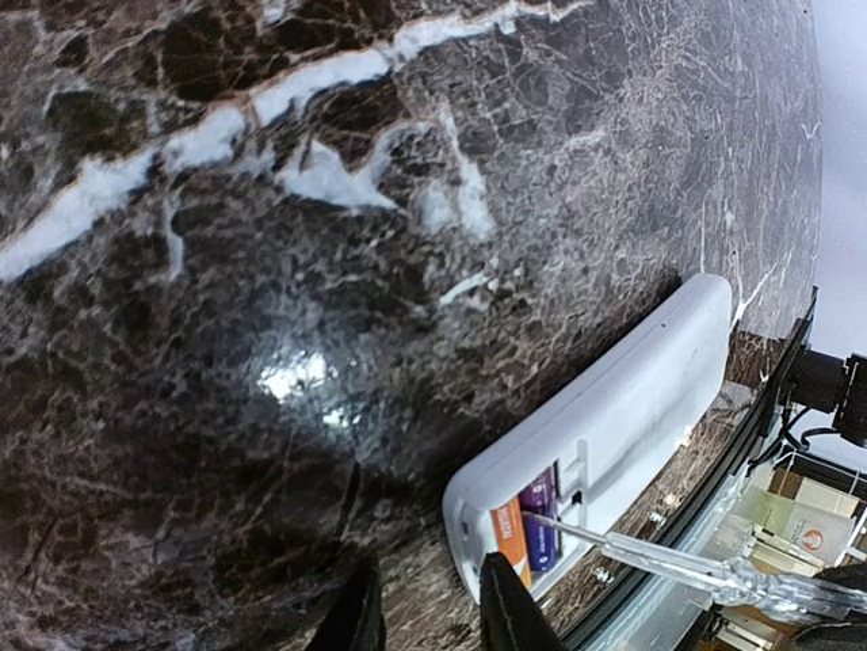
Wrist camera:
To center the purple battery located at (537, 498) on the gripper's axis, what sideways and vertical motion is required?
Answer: 2.4 cm right and 1.1 cm up.
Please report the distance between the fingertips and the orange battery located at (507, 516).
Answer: About 2.1 cm straight-line.
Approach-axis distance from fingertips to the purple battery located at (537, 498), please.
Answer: 1.2 cm or so.
